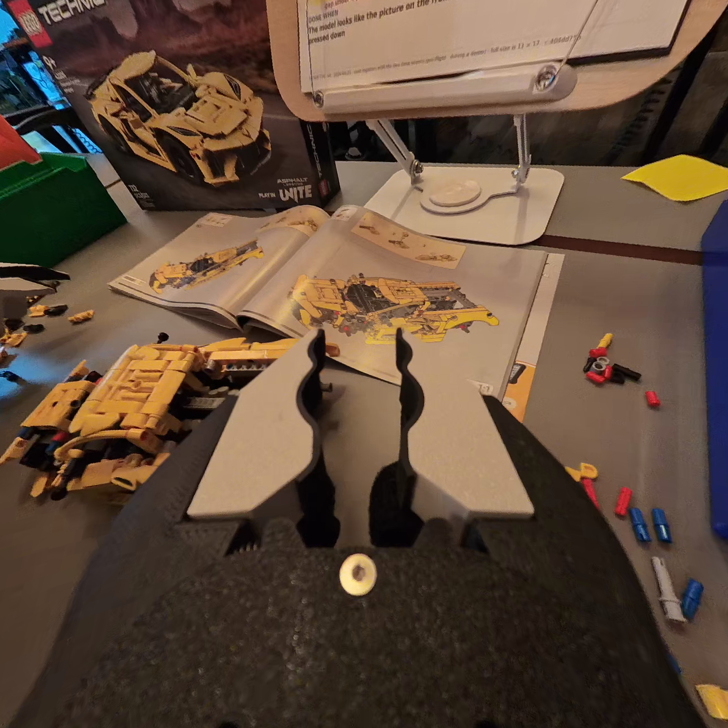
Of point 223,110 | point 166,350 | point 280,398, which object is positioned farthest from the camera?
point 223,110

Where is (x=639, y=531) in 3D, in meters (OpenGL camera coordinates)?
(0.138, -0.084, -0.154)

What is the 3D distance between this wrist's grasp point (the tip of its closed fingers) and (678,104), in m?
1.910

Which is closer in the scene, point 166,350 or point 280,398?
point 280,398

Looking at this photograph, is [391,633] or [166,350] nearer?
[391,633]

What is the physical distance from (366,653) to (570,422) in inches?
8.04

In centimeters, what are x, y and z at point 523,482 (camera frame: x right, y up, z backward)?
(3.6, -2.6, -6.8)

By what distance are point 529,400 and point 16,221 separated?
704mm

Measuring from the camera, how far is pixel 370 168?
500 mm

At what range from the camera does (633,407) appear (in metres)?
0.195

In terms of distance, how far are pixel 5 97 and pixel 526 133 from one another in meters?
5.948

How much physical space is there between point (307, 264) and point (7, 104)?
588.3 cm

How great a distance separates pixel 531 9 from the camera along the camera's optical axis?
19.7cm

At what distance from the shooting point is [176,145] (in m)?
0.441

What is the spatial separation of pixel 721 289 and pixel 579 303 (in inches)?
3.09

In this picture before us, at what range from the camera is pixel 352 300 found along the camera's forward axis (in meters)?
0.290

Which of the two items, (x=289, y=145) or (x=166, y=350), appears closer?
(x=166, y=350)

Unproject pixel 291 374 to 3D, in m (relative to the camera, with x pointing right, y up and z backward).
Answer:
(-0.024, -0.004, -0.102)

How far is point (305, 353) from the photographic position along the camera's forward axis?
0.371ft

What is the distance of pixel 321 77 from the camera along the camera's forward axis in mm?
285

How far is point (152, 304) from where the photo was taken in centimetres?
37.7

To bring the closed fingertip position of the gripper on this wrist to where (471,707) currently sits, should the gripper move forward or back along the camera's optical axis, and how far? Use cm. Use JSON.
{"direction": "back", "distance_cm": 11.5}

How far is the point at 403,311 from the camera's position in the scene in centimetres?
28.4

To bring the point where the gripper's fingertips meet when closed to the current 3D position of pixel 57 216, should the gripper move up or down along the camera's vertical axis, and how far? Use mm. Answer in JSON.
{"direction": "up", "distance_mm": 216}

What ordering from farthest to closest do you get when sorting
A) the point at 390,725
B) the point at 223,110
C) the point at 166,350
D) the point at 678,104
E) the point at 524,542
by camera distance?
the point at 678,104 → the point at 223,110 → the point at 166,350 → the point at 524,542 → the point at 390,725

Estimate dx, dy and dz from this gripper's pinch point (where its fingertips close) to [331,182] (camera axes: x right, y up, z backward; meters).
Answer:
(-0.047, 0.251, -0.297)
